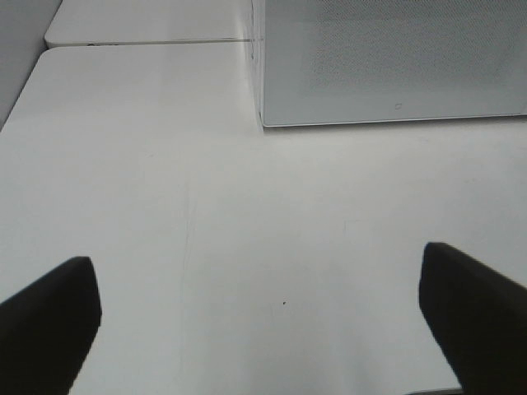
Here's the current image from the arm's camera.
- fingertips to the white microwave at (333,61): 0.394 metres.
